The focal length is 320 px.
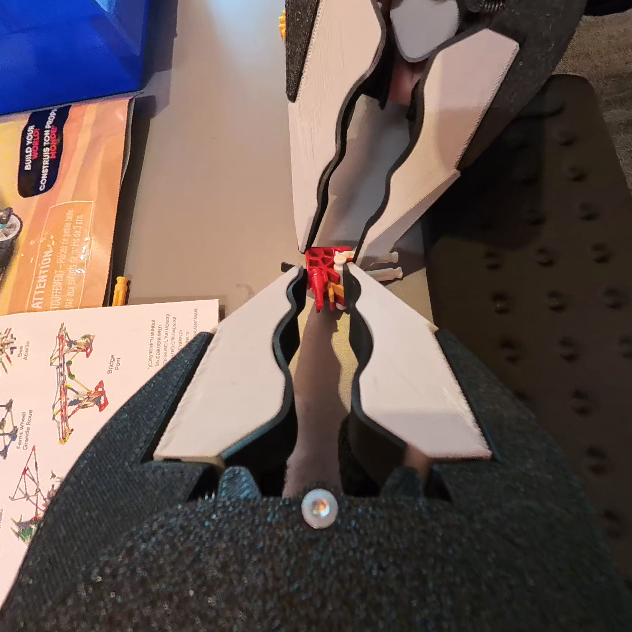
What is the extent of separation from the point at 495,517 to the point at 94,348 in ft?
0.63

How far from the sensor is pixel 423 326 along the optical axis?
0.10 meters

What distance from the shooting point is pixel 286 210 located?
7.65 inches

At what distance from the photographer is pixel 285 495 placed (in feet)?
0.52

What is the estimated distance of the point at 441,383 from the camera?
0.253ft

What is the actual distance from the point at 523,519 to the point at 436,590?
21 millimetres

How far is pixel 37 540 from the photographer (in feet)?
0.18

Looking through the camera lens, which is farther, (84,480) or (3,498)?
(3,498)

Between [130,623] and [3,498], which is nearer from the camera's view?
[130,623]

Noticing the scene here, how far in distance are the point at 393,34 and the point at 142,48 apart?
21.5 cm

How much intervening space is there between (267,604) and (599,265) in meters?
0.18

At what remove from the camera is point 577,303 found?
138mm

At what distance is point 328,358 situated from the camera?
0.559 ft

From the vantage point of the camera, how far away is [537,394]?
0.13m

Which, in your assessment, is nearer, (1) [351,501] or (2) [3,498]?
(1) [351,501]

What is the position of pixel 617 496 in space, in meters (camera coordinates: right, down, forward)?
(0.115, 0.068, 0.121)

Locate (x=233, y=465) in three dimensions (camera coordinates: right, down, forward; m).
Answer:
(-0.016, 0.029, 0.065)

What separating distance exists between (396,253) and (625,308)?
10.1 centimetres

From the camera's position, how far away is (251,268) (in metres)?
0.19

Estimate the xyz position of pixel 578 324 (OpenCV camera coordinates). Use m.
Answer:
(0.115, 0.003, 0.137)
